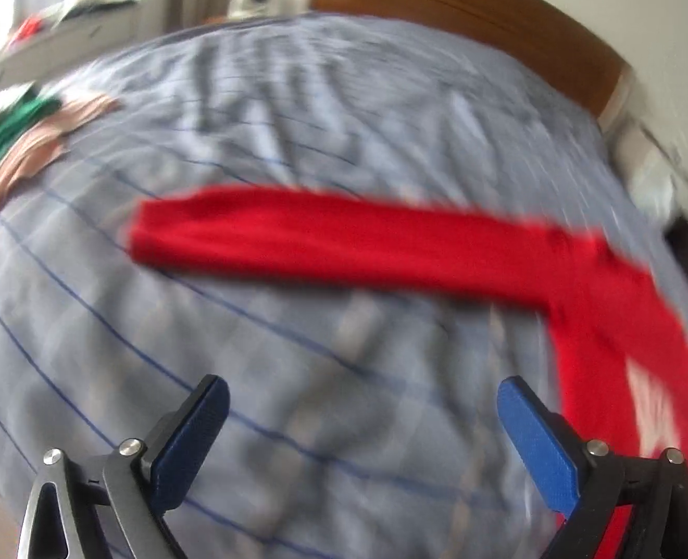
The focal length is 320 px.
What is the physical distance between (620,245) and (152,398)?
0.656 m

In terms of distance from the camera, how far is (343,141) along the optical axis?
1.100ft

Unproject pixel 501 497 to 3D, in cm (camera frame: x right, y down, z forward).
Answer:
(9.1, 12.9, 14.1)

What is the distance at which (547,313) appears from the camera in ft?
0.789

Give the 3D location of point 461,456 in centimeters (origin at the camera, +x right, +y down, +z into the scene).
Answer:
(6.6, 10.1, 15.5)

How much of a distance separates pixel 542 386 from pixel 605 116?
1.855 m

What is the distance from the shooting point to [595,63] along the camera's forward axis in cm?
97.6

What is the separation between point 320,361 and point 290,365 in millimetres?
17

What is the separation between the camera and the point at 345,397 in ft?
0.537

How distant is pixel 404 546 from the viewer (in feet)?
0.392

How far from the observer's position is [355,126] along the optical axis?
14.22 inches

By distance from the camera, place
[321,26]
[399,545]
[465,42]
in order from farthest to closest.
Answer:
[465,42] > [321,26] > [399,545]

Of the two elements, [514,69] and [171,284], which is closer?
[171,284]

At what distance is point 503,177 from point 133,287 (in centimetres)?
45.1

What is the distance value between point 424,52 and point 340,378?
1239 mm

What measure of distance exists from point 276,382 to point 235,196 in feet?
0.482

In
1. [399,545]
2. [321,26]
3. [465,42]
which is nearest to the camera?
[399,545]

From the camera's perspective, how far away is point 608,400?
0.624 ft

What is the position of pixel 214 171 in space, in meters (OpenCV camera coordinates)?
(-0.112, -0.093, 0.250)

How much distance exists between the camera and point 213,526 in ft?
0.353

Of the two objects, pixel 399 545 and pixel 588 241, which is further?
pixel 588 241

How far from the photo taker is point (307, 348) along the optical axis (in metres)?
0.176

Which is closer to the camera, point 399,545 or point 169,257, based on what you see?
point 399,545
